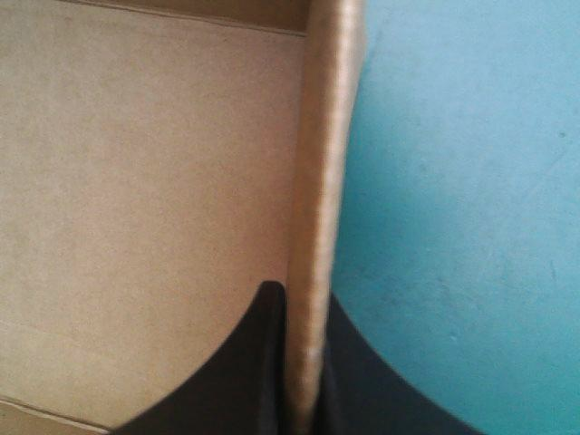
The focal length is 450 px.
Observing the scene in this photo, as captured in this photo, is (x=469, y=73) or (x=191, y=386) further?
(x=469, y=73)

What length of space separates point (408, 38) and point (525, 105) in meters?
0.051

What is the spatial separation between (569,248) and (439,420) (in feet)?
0.471

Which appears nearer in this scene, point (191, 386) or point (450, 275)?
point (191, 386)

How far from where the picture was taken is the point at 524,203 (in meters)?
0.176

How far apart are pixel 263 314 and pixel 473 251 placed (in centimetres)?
11.6

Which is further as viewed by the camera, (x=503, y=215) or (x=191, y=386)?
(x=503, y=215)

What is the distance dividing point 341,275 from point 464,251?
51mm

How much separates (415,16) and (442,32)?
0.039 ft

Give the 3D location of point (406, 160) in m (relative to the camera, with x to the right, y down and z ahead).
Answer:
(0.047, -0.014, 0.180)

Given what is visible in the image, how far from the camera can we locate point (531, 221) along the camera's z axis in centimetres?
17.6

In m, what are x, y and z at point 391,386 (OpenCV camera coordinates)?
(0.017, 0.031, 0.073)

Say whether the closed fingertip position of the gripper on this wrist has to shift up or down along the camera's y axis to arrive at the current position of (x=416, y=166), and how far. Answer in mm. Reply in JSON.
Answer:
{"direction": "up", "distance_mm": 44}

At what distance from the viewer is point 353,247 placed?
0.617ft

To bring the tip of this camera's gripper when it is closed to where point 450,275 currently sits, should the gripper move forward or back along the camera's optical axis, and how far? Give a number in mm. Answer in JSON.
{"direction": "forward", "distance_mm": 62}

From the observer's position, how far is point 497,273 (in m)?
0.181

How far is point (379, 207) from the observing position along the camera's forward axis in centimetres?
18.5

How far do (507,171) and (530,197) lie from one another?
0.013 metres

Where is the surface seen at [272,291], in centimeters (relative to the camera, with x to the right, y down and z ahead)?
(-0.4, 2.3, 11.0)

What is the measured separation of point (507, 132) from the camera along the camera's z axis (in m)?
0.173

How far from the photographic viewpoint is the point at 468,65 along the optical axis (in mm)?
171

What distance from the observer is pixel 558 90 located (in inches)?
6.61

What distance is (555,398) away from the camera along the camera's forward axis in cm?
18.6

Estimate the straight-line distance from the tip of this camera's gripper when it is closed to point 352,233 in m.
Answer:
0.072

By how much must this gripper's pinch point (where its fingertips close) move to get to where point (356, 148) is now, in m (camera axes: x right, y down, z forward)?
(0.026, -0.052, 0.059)
